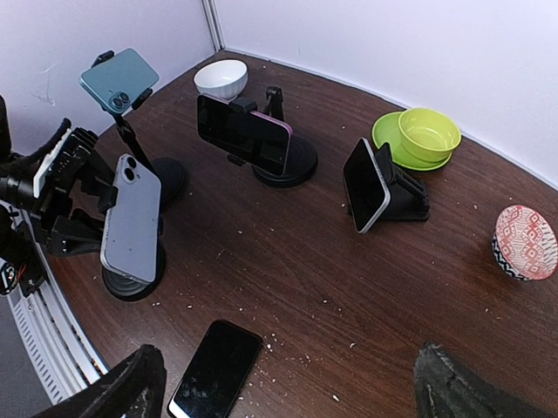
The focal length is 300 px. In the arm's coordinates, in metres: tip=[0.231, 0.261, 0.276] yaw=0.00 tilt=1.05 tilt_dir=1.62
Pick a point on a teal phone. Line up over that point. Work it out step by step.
Teal phone: pixel (120, 78)
Where the gripper would land: (307, 386)
Error right in the image ≈ -0.208 m
Error up in the image ≈ 0.306 m
Image right, in the arm's axes = (cos(yaw), sin(yaw)) = (cos(0.00), sin(0.00)) = (1.000, 0.000)
Image up, in the arm's axes = (-sin(yaw), cos(yaw)) = (0.000, 1.000)
Move = error right * image right + error up * image up = -0.208 * (1.000, 0.000) + 0.306 * (0.000, 1.000) = (-0.208, 0.306) m
Goal = tip + move = (0.231, 0.261) + (-0.208, 0.306) = (0.023, 0.567) m
Distance to move = sqrt((-0.208)^2 + 0.306^2) = 0.370 m
Lined up to begin with (within 0.02 m)? 0.370 >= 0.02, so no
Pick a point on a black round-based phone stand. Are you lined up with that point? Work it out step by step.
Black round-based phone stand: pixel (301, 167)
Where the gripper would land: (307, 386)
Error right in the image ≈ 0.006 m (measured in the arm's xy plane; from this camera angle, the point appears left of the landing spot)
Error up in the image ≈ 0.322 m
Image right, in the arm's axes = (cos(yaw), sin(yaw)) = (cos(0.00), sin(0.00)) = (1.000, 0.000)
Image up, in the arm's axes = (-sin(yaw), cos(yaw)) = (0.000, 1.000)
Move = error right * image right + error up * image up = 0.006 * (1.000, 0.000) + 0.322 * (0.000, 1.000) = (0.006, 0.322) m
Goal = tip + move = (0.231, 0.261) + (0.006, 0.322) = (0.237, 0.583) m
Distance to move = sqrt(0.006^2 + 0.322^2) = 0.322 m
Lined up (within 0.02 m)? 0.322 >= 0.02, so no
